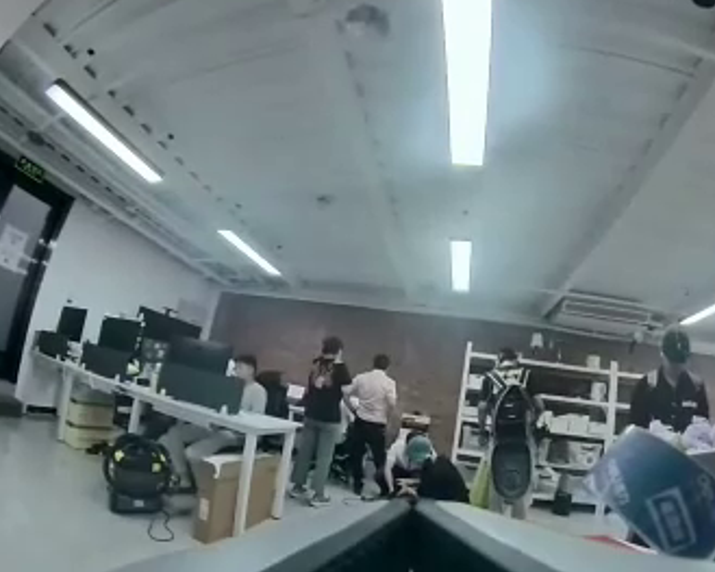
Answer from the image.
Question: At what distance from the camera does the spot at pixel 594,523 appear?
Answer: ~2454 mm.

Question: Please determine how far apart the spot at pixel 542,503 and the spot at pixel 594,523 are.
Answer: ~750 mm.

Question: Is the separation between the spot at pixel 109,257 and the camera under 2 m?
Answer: No.

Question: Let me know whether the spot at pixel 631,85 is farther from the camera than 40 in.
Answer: Yes.

